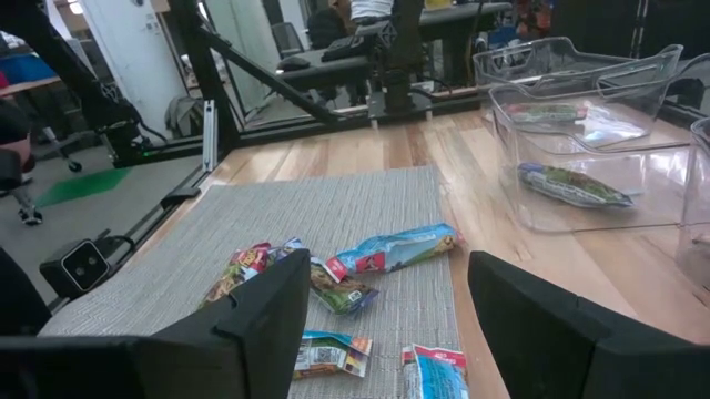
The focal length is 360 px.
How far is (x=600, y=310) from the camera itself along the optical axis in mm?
69

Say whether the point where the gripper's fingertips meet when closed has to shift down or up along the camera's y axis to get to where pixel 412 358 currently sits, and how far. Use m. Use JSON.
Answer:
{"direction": "down", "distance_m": 0.086}

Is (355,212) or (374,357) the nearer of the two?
(374,357)

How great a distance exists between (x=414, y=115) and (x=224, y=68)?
0.403m

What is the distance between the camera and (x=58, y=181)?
10.881 feet

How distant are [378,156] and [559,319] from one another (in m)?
0.528

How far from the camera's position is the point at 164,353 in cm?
3.8

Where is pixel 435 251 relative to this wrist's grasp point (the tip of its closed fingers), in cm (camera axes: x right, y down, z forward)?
(6.3, 2.7, 22.2)

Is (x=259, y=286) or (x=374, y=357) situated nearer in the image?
(x=259, y=286)

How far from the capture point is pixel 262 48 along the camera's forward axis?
15.090ft

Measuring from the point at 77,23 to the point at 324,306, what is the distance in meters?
4.441

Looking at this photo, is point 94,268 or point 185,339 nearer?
point 185,339

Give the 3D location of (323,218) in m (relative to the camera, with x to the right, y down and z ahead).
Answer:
(-0.040, 0.022, 0.445)

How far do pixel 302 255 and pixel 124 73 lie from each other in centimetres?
428.0

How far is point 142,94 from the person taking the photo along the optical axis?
3647 mm

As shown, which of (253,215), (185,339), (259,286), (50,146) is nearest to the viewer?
(185,339)

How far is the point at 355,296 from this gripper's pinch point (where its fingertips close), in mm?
190

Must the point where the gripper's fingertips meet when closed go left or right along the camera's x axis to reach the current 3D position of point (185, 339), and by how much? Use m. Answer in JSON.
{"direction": "left", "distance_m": 0.037}

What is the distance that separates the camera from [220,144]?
2.443 feet

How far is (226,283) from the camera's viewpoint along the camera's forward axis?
0.321 meters

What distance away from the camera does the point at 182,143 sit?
0.800 meters

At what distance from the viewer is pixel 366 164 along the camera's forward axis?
567 mm

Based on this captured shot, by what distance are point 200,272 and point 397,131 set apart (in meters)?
0.432

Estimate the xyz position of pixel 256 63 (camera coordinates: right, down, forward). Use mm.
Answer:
(-188, -261, 681)

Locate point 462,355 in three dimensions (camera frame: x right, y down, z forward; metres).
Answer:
(0.071, 0.103, 0.238)

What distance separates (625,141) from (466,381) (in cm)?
43.3

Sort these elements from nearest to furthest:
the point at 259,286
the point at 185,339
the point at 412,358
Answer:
the point at 185,339 → the point at 259,286 → the point at 412,358
